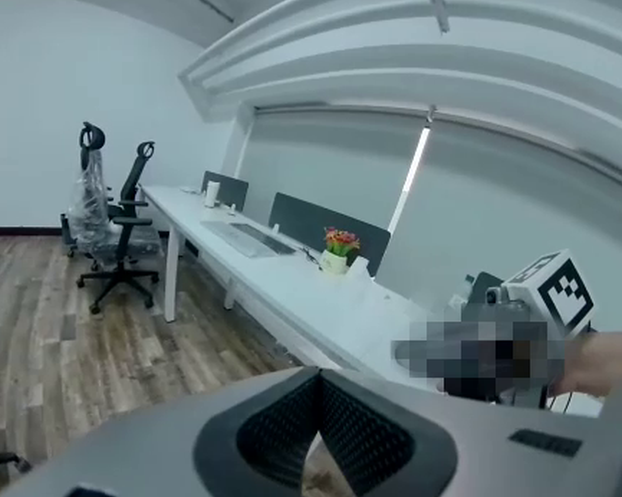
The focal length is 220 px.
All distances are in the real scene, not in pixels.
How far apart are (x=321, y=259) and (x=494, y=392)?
2.846 ft

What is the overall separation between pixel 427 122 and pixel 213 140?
2198 mm

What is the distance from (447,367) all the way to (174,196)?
198.6cm

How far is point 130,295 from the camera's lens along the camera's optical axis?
136.0cm

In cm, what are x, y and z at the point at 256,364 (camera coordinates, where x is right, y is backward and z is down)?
(-34.3, -121.8, 71.5)

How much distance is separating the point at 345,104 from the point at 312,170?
553mm

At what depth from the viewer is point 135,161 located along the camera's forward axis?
5.621 ft

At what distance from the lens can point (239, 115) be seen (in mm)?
2002

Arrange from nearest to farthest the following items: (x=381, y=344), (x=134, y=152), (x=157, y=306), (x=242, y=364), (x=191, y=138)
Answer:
(x=381, y=344) → (x=242, y=364) → (x=157, y=306) → (x=134, y=152) → (x=191, y=138)

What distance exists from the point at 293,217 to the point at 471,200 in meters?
0.995

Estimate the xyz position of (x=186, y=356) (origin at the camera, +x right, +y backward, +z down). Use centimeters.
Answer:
(-72.9, -106.9, 61.9)

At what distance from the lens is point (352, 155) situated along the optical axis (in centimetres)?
141.6

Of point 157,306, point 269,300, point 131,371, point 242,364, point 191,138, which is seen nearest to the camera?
point 269,300

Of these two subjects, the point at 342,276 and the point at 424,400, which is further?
the point at 342,276

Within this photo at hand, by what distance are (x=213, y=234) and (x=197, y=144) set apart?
2.193 m

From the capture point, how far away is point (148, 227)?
4.895ft

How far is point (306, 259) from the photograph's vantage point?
3.379 ft

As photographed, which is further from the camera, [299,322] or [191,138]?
[191,138]

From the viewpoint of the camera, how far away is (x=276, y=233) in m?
1.353

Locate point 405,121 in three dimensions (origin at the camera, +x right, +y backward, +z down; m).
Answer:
(0.582, -1.191, -0.800)

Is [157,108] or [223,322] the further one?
[157,108]

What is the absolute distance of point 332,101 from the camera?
4.838 feet

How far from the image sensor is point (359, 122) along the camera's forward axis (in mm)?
1384
